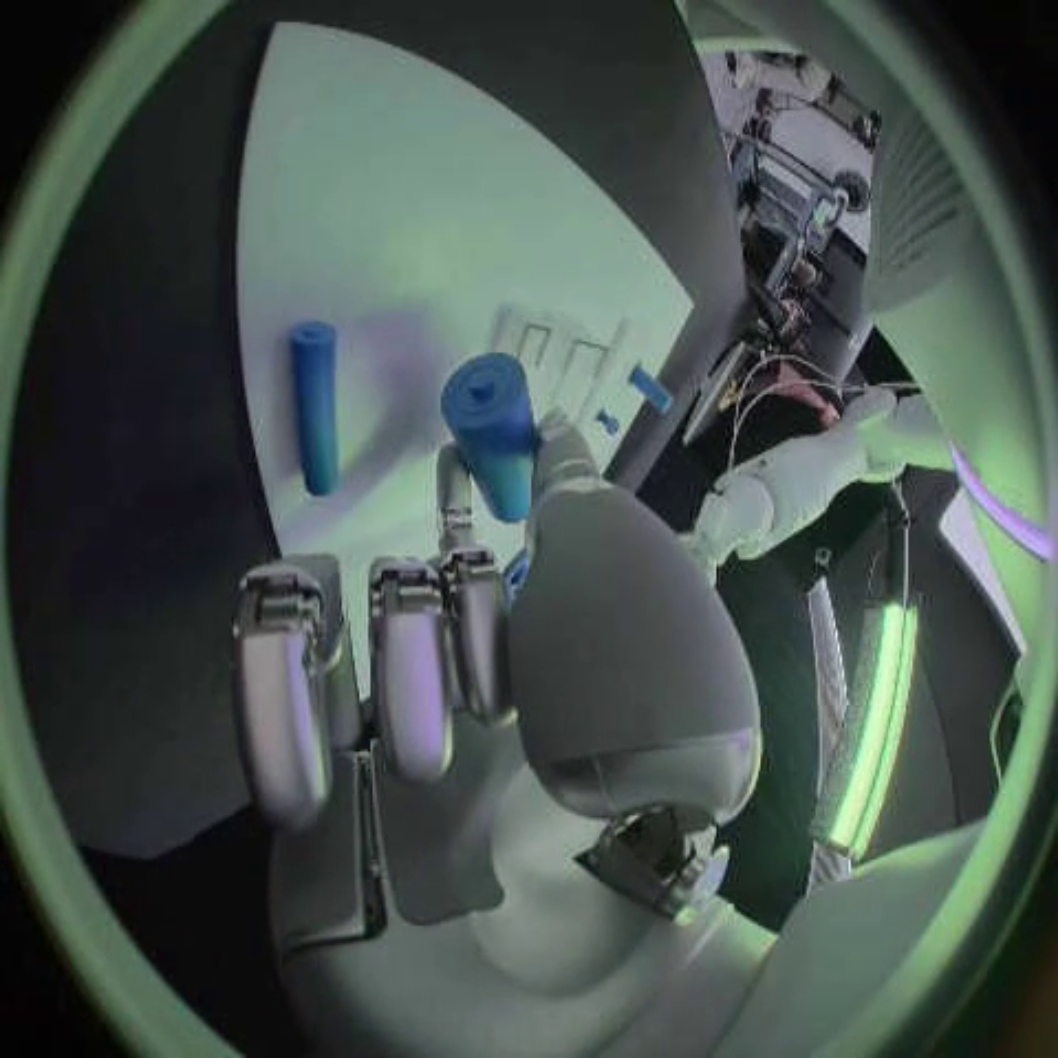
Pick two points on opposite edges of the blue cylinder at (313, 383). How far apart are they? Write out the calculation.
Real span ≈ 4.8 cm
Edge pixels: (312, 322), (315, 494)
Apparent span = sqrt((315 - 312)^2 + (494 - 322)^2) = 172 px
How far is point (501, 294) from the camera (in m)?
0.12
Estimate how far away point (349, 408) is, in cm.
10.1
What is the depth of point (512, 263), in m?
0.11
